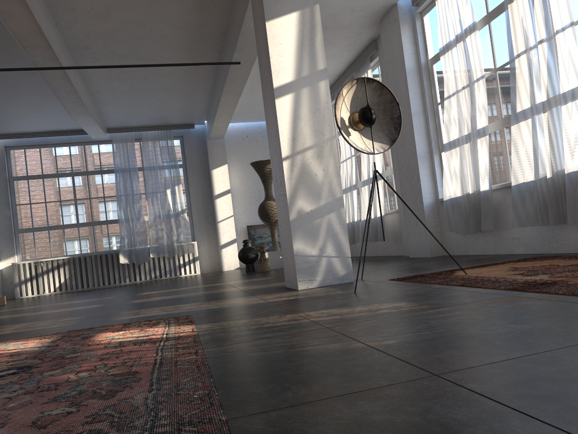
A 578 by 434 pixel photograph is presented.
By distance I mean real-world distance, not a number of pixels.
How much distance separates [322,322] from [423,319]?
22.7 inches

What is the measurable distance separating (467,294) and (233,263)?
10.6 meters

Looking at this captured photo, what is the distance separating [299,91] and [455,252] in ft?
12.0

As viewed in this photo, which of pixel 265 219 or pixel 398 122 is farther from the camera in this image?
pixel 265 219

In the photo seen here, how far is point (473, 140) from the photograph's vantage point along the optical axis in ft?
21.5

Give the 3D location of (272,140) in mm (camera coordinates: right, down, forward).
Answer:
(-403, -927, 5302)

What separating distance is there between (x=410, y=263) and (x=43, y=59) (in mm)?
5891

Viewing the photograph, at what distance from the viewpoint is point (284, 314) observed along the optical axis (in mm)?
3267

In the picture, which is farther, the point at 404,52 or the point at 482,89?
the point at 404,52

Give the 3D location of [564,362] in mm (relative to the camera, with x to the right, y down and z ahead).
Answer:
(749, 395, 1470)

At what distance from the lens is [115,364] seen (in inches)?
88.1

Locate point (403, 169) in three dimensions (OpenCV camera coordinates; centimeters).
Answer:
(152, -95, 815)

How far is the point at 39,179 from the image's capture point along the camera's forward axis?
1245 centimetres

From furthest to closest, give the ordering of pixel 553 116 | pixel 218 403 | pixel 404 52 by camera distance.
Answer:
pixel 404 52
pixel 553 116
pixel 218 403

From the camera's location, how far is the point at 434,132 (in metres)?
7.68

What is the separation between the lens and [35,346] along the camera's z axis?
3062 mm

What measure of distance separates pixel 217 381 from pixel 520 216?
15.4ft

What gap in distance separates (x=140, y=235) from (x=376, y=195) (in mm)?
6327

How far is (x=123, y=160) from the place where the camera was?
12797 millimetres

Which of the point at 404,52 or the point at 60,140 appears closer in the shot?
the point at 404,52

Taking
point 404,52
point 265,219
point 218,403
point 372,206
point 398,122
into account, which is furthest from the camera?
point 265,219

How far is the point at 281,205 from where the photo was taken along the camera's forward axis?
5.23 meters

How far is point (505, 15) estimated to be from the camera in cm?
573
